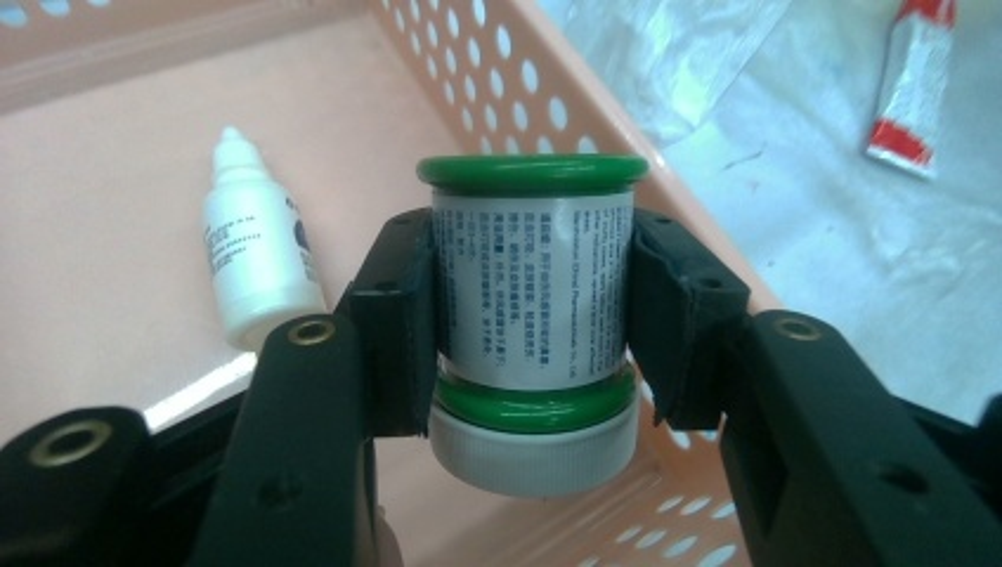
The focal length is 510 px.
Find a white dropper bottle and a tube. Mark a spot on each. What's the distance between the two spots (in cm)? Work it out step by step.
White dropper bottle: pixel (251, 253), depth ~ 15.4 cm
Tube: pixel (918, 81), depth ~ 24.4 cm
Offset in the image plane ~ 28.9 cm
Depth offset = 24.4 - 15.4 = 9.0 cm
Straight-line distance = sqrt(offset in the image plane**2 + depth offset**2) = sqrt(28.9**2 + 9.0**2) = 30.3 cm
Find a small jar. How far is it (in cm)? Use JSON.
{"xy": [532, 294], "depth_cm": 7.5}
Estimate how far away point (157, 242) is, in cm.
18.6
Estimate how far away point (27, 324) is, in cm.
16.9
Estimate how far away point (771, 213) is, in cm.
22.0
